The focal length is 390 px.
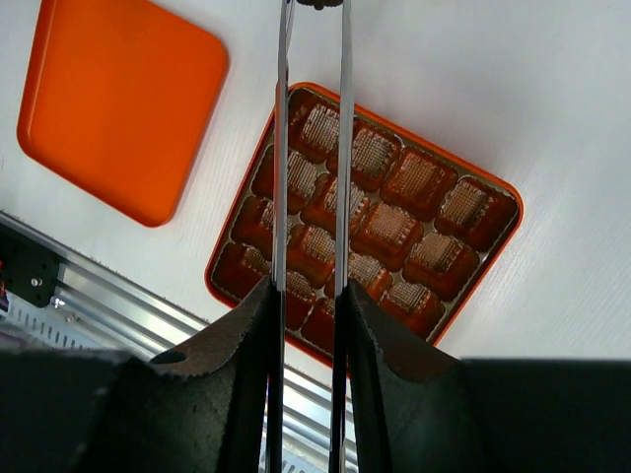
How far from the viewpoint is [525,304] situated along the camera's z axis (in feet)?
1.019

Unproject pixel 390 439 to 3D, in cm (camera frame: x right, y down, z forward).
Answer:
(1.2, 3.2, 6.0)

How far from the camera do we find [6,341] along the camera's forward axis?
45.5 cm

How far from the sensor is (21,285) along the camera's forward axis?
1.425ft

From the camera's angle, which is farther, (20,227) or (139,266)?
(20,227)

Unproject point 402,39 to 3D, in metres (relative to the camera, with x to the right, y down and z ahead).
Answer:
(0.064, -0.147, 0.288)

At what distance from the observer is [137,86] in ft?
1.143

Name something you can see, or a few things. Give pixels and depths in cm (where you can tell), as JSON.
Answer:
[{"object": "box", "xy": [414, 212], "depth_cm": 30.7}, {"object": "tweezers", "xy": [281, 148]}]

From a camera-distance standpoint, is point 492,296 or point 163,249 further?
point 163,249

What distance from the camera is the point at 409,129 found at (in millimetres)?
301

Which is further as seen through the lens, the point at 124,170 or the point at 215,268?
the point at 124,170

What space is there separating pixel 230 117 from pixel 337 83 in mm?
98

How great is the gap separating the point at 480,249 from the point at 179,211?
0.268m

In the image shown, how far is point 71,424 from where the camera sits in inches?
1.19

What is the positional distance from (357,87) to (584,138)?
0.555 ft

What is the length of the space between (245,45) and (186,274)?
21.9cm

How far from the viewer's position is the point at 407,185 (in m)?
0.305

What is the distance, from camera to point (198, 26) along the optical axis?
323mm
